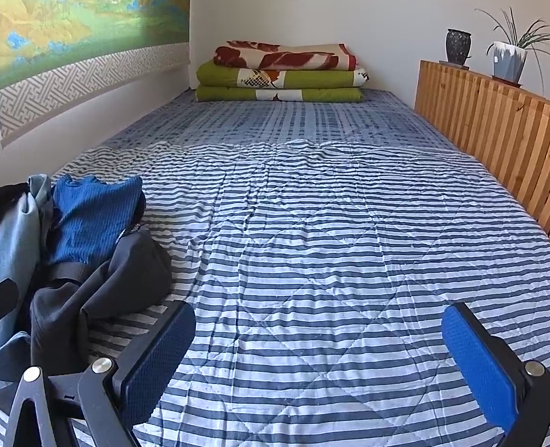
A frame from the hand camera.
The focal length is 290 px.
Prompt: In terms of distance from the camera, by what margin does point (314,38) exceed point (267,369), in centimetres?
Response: Around 119.5 cm.

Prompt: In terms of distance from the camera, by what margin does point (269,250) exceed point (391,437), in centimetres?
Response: Around 24.3 cm.

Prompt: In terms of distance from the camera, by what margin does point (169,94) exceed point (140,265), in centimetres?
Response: Around 116.3 cm.

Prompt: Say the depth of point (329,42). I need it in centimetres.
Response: Around 149.2 cm.

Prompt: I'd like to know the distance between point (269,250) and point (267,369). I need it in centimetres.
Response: Around 19.9 cm.

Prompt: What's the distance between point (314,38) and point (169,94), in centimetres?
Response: Around 91.5 cm.

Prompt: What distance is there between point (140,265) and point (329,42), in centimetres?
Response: Around 166.6 cm.

